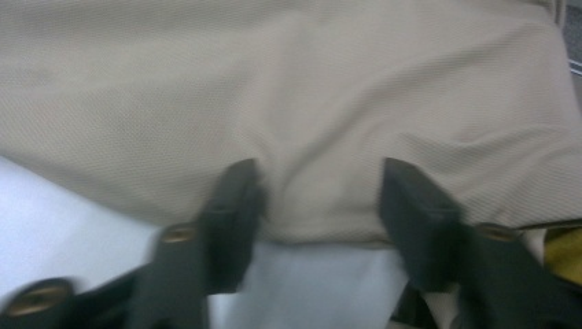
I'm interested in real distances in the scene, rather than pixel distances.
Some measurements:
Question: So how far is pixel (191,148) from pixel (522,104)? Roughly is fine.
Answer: 0.13 m

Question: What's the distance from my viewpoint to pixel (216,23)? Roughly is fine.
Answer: 0.14 m

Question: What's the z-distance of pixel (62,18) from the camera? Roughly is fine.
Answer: 0.13 m

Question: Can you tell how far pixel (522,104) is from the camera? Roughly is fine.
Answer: 0.12 m

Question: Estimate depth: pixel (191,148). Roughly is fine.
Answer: 0.10 m

